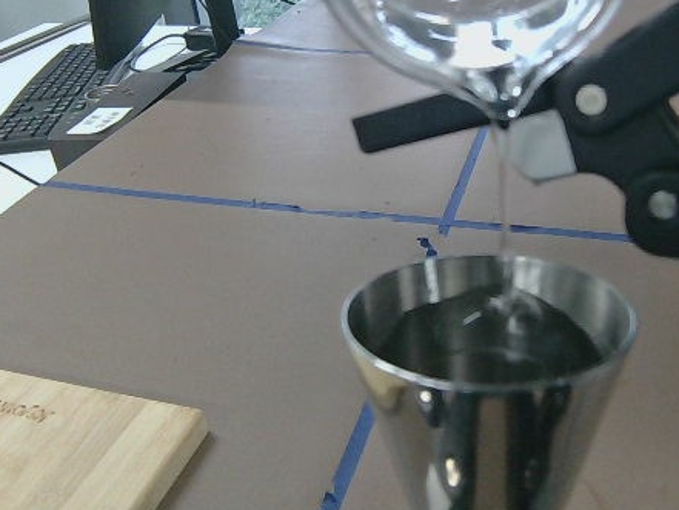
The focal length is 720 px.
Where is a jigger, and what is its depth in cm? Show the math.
Position in the image: (485, 455)
Endpoints: (371, 398), (607, 398)
Size in pixels = 607 - 371 = 236 px
Real size ~ 3.5 cm
Depth = focal length * real size / size in pixels = 720 * 3.5 / 236 = 10.7 cm
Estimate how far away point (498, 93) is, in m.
0.12
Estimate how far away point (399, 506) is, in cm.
36.5
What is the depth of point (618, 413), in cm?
40.8
